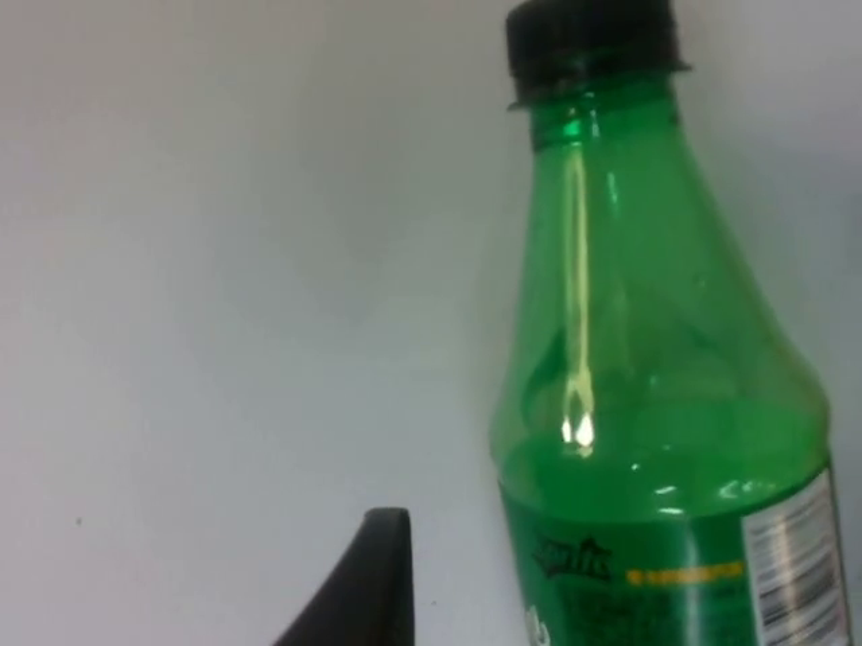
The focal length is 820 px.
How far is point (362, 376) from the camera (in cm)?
18.4
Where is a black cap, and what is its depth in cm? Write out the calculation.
Pixel: (567, 43)
Edge pixels: (508, 55), (675, 22)
Apparent size = sqrt((675 - 508)^2 + (55 - 22)^2) = 170 px
Real size: about 2.9 cm
Distance from the camera = focal length * real size / apparent size = 820 * 2.9 / 170 = 14.0 cm
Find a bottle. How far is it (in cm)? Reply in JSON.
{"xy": [660, 443], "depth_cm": 13.8}
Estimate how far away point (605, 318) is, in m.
0.147
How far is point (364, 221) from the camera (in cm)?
17.8
